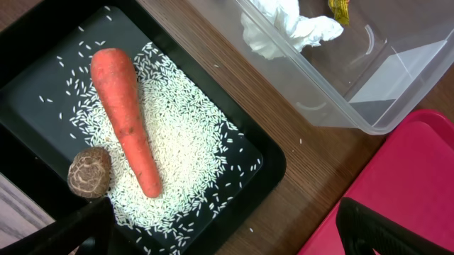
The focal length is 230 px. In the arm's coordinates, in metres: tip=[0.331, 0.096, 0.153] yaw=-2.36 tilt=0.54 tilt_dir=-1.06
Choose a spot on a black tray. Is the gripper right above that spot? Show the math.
Black tray: pixel (35, 40)
Going straight down, the gripper lands at: (202, 167)
Error right in the picture ≈ -0.163 m
Error up in the picture ≈ 0.124 m
Picture right, in the arm's axes = (cos(yaw), sin(yaw)) = (cos(-2.36), sin(-2.36)) = (-0.710, -0.704)
Picture up, in the arm's axes = (-sin(yaw), cos(yaw)) = (0.704, -0.710)
Move = error right × picture right + error up × picture up = -0.163 × (-0.710, -0.704) + 0.124 × (0.704, -0.710) = (0.203, 0.027) m
New position = tip + move = (0.331, 0.096) + (0.203, 0.027) = (0.534, 0.123) m
Length of the move = √(0.203² + 0.027²) = 0.205 m
Lined up (within 0.02 m)? 0.205 ≥ 0.02, so no
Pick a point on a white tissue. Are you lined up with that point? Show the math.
White tissue: pixel (305, 30)
Going straight down, the gripper lands at: (202, 167)
Error right in the picture ≈ 0.102 m
Error up in the picture ≈ 0.145 m
Picture right, in the arm's axes = (cos(yaw), sin(yaw)) = (cos(-2.36), sin(-2.36)) = (-0.710, -0.704)
Picture up, in the arm's axes = (-sin(yaw), cos(yaw)) = (0.704, -0.710)
Move = error right × picture right + error up × picture up = 0.102 × (-0.710, -0.704) + 0.145 × (0.704, -0.710) = (0.030, -0.175) m
New position = tip + move = (0.331, 0.096) + (0.030, -0.175) = (0.361, -0.079) m
Length of the move = √(0.030² + (-0.175)²) = 0.178 m
Lined up (within 0.02 m)? 0.178 ≥ 0.02, so no
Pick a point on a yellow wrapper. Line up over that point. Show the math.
Yellow wrapper: pixel (339, 13)
Going straight down, the gripper lands at: (202, 167)
Error right in the picture ≈ 0.150 m
Error up in the picture ≈ 0.177 m
Picture right, in the arm's axes = (cos(yaw), sin(yaw)) = (cos(-2.36), sin(-2.36)) = (-0.710, -0.704)
Picture up, in the arm's axes = (-sin(yaw), cos(yaw)) = (0.704, -0.710)
Move = error right × picture right + error up × picture up = 0.150 × (-0.710, -0.704) + 0.177 × (0.704, -0.710) = (0.018, -0.231) m
New position = tip + move = (0.331, 0.096) + (0.018, -0.231) = (0.349, -0.135) m
Length of the move = √(0.018² + (-0.231)²) = 0.232 m
Lined up to begin with (within 0.02 m)? 0.232 ≥ 0.02, so no
